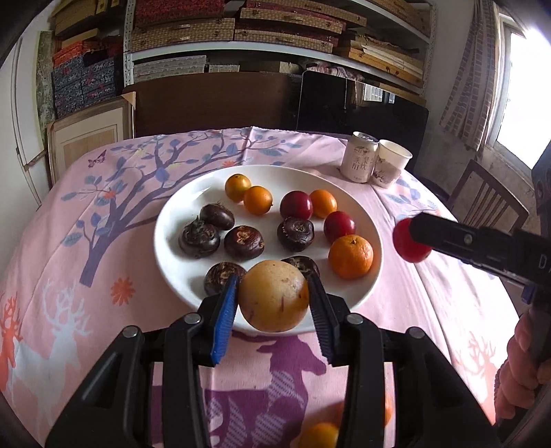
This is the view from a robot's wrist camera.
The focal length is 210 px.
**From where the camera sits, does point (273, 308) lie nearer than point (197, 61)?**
Yes

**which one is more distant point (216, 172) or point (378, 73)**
point (378, 73)

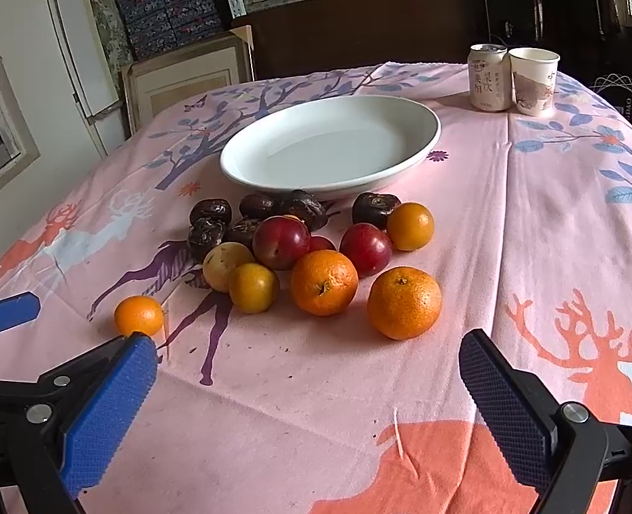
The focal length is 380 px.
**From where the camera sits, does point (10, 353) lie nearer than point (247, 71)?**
Yes

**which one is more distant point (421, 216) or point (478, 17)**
point (478, 17)

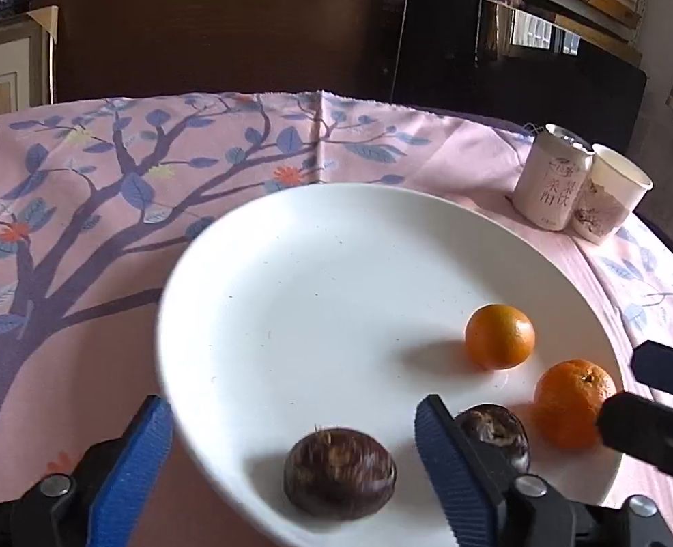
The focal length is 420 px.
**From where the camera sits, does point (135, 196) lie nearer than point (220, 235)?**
No

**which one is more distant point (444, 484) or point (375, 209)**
point (375, 209)

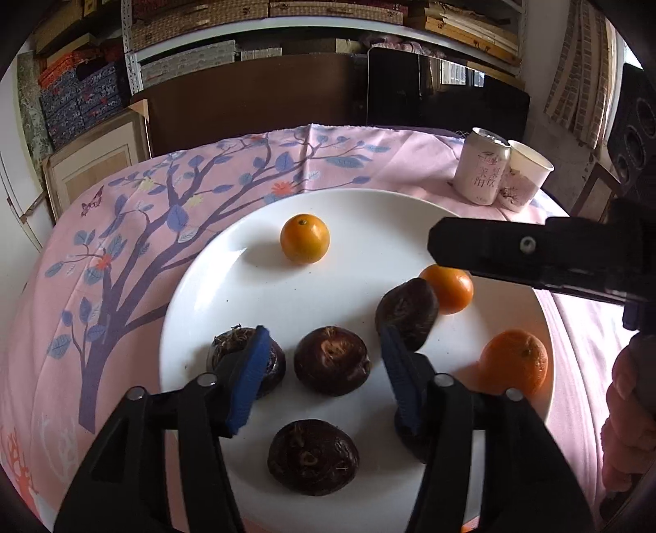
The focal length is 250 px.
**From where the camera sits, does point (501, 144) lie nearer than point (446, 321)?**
No

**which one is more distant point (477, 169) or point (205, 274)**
point (477, 169)

